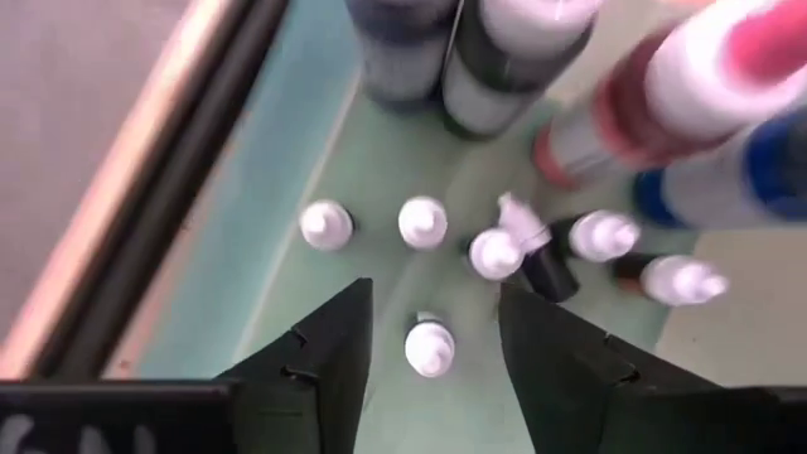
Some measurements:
Input: What advance is still needed to bring the fingertips level with the white bottle cap near (421, 216)? Reply in plain English.
Output: For the fingertips to be even with the white bottle cap near (421, 216), the arm must advance 1.4 in.
Input: right of the claw: the small bottle near (676, 279)?
Output: Yes
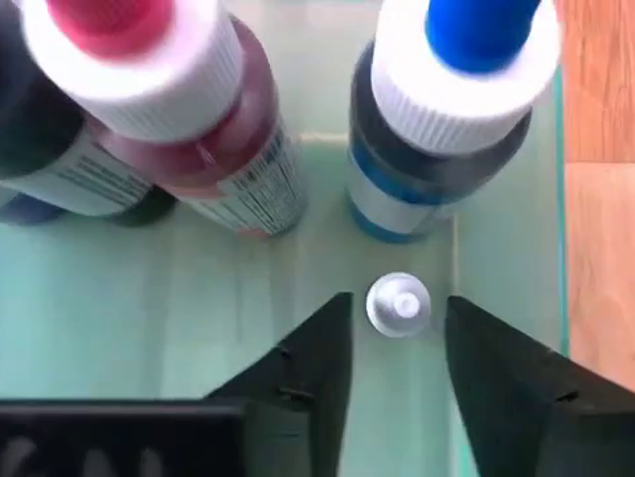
Input: right of the claw: the bottle near (177, 90)?
Output: No
